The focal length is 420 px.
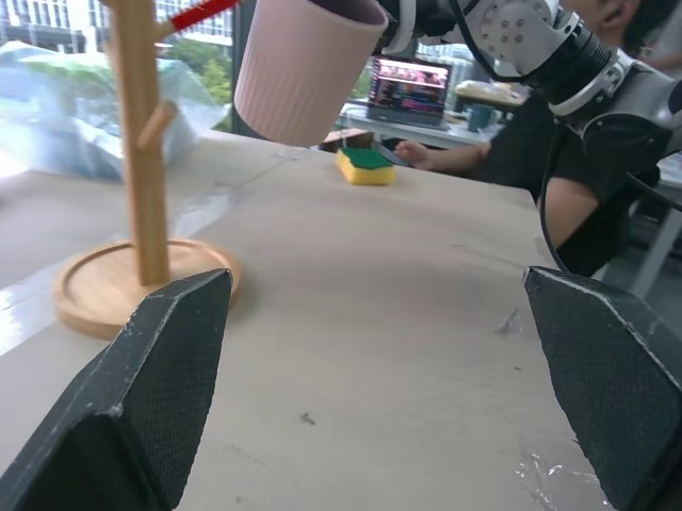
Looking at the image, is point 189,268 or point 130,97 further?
point 189,268

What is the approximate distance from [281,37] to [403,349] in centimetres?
21.0

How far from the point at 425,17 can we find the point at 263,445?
31.0cm

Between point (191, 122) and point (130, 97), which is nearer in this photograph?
point (130, 97)

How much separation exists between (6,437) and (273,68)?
24.1cm

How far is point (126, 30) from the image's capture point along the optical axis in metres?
0.212

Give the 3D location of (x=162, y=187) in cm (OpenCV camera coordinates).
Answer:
(-11.4, -4.2, 26.4)

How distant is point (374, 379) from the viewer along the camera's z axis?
0.246 meters

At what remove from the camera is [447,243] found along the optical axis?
1.434ft

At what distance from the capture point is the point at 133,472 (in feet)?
0.192

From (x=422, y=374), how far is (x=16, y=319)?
0.247 metres

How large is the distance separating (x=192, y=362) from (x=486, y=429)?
0.636ft

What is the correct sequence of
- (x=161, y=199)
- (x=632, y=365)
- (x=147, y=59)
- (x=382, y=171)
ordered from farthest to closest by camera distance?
1. (x=382, y=171)
2. (x=161, y=199)
3. (x=147, y=59)
4. (x=632, y=365)

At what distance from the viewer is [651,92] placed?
321 mm

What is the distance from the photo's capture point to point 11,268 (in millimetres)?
295

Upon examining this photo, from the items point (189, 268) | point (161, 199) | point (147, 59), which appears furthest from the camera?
point (189, 268)

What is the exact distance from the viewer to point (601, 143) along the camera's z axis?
0.339 metres

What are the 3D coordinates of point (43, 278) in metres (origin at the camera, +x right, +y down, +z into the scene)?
(-0.210, 0.017, 0.291)

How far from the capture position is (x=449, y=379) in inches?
9.97

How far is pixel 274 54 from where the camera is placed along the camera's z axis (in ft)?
0.866

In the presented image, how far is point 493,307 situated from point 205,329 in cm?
29.2

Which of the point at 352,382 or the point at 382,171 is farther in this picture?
the point at 382,171

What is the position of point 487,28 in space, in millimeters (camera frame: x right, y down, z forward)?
(111, -175, 322)
